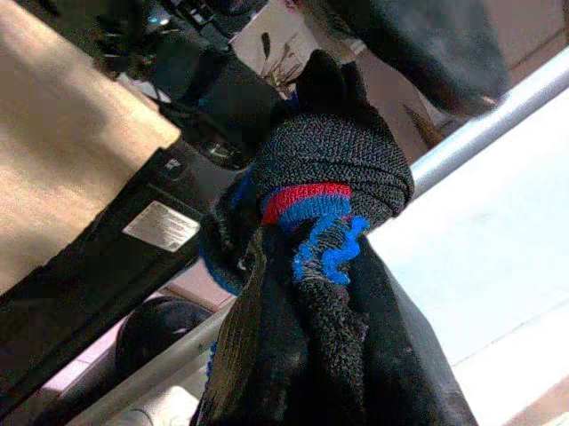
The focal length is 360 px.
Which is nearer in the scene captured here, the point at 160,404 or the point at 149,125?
the point at 160,404

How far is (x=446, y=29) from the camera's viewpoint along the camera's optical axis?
6.4 centimetres

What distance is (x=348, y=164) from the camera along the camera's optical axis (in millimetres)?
83

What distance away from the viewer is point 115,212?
31.3 cm

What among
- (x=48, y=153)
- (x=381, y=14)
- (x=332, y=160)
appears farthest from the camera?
(x=48, y=153)

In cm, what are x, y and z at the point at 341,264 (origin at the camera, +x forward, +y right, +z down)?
(6.9, 1.1, 1.1)

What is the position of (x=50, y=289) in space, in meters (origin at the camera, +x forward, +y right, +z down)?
(0.347, -0.226, 0.079)

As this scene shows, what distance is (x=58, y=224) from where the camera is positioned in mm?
298

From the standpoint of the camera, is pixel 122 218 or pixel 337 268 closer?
pixel 337 268

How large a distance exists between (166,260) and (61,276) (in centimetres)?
9.7

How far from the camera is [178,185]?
32.7 cm

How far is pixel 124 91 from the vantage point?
0.874 ft

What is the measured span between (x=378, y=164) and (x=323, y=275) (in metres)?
0.033

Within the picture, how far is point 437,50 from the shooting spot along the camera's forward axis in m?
0.065

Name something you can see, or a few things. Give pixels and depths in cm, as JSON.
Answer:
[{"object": "sock", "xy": [329, 190], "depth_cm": 7.9}]

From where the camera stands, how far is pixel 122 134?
0.907 ft

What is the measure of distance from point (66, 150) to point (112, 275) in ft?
0.515

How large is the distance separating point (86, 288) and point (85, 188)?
5.50 inches
